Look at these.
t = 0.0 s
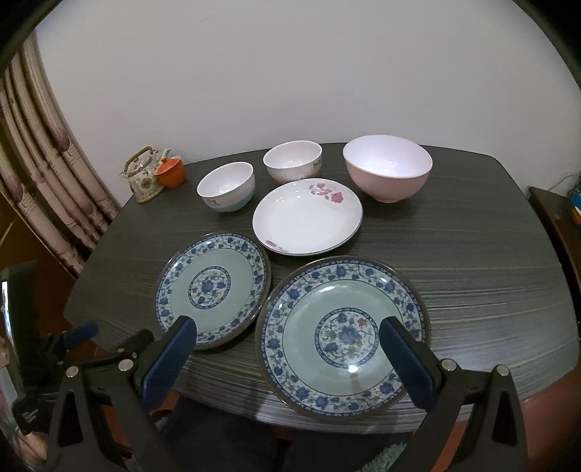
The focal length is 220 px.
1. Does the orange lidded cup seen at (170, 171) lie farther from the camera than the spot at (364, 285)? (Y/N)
Y
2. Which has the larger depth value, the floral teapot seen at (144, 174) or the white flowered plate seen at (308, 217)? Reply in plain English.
Checking the floral teapot seen at (144, 174) against the white flowered plate seen at (308, 217), the farther from the camera turns out to be the floral teapot.
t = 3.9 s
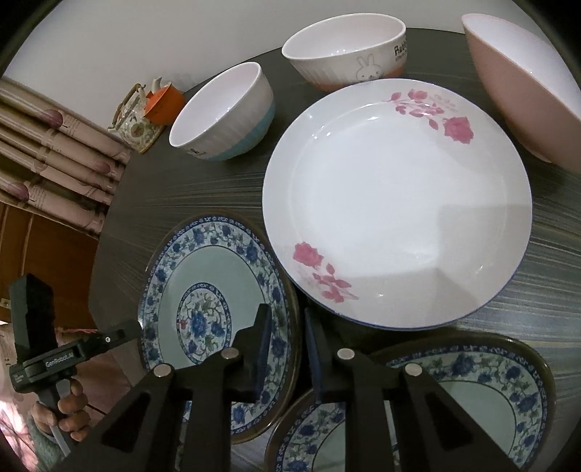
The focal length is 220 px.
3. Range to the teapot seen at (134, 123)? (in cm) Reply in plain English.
The image puts the teapot seen at (134, 123) at a depth of 33.8 centimeters.
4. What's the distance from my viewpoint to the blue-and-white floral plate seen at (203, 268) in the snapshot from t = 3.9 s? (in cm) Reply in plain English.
Relative to the camera, the blue-and-white floral plate seen at (203, 268) in the snapshot from t = 3.9 s sits at a depth of 19.0 centimeters.
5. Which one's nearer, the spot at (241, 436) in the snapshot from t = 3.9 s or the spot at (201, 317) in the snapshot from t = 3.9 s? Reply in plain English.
Looking at the spot at (241, 436) in the snapshot from t = 3.9 s and the spot at (201, 317) in the snapshot from t = 3.9 s, the camera sits closer to the spot at (241, 436) in the snapshot from t = 3.9 s.
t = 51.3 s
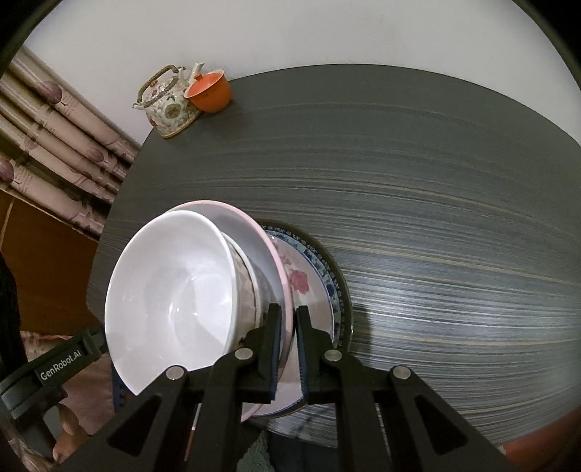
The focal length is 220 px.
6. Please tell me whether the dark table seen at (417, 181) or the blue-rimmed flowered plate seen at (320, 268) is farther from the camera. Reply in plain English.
Of the dark table seen at (417, 181) and the blue-rimmed flowered plate seen at (320, 268), the more remote from the camera is the dark table.
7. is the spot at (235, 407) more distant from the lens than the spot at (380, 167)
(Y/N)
N
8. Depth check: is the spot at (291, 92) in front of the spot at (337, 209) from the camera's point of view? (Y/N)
N
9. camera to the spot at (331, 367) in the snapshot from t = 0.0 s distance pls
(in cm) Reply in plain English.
Along the camera's viewing axis, the spot at (331, 367) in the snapshot from t = 0.0 s is 22.2 centimeters out.
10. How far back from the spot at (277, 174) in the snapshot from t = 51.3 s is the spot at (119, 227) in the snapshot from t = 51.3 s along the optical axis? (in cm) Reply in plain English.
Relative to the camera, the spot at (119, 227) in the snapshot from t = 51.3 s is deeper than the spot at (277, 174) in the snapshot from t = 51.3 s by 9.5 centimeters.
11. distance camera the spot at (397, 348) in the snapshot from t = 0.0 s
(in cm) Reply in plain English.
The scene depth at the spot at (397, 348) in the snapshot from t = 0.0 s is 8.7 centimeters.
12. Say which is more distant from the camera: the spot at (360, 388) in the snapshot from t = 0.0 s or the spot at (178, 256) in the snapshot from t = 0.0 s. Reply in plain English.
Between the spot at (360, 388) in the snapshot from t = 0.0 s and the spot at (178, 256) in the snapshot from t = 0.0 s, the object deeper in the scene is the spot at (178, 256) in the snapshot from t = 0.0 s.
